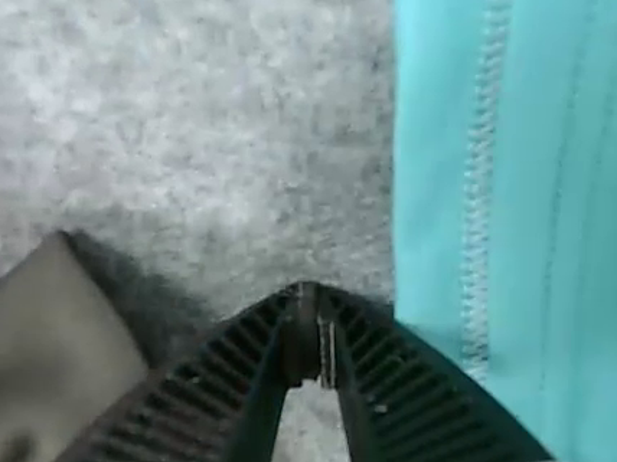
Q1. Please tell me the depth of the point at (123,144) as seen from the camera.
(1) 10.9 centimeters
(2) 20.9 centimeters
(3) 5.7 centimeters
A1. (1) 10.9 centimeters

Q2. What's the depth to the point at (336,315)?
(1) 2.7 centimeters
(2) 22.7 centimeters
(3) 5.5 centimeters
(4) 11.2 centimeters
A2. (4) 11.2 centimeters

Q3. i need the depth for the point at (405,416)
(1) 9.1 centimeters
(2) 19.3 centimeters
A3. (1) 9.1 centimeters

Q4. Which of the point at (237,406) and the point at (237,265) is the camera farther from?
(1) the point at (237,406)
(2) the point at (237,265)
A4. (2) the point at (237,265)

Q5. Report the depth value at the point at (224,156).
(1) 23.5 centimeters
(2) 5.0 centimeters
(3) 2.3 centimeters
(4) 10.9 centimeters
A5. (4) 10.9 centimeters

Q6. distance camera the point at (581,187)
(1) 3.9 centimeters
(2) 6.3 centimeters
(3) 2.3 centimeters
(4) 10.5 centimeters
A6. (4) 10.5 centimeters

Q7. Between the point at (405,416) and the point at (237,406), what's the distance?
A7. 2.3 centimeters

